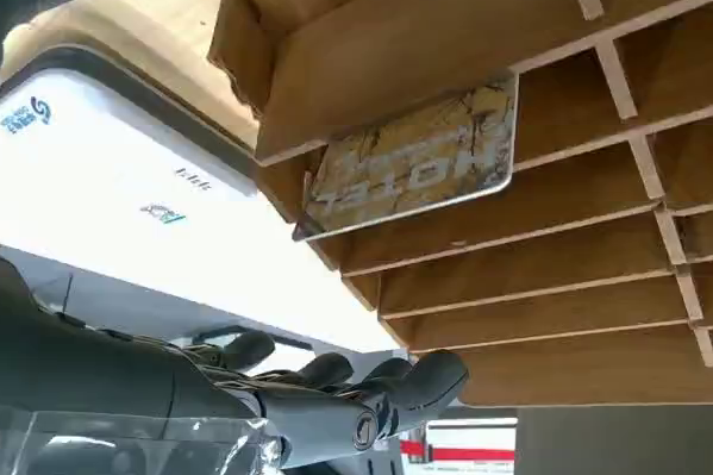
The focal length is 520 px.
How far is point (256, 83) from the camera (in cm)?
17.2
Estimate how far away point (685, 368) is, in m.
0.178
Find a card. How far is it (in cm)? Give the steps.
Location: (412, 160)
Endpoints: (303, 209), (514, 128)
Size in pixels = sqrt((514 - 303)^2 + (209 - 128)^2) = 226 px
Real size ≈ 5.3 cm
Depth = focal length * real size / size in pixels = 520 * 5.3 / 226 = 12.2 cm
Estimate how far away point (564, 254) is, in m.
0.167
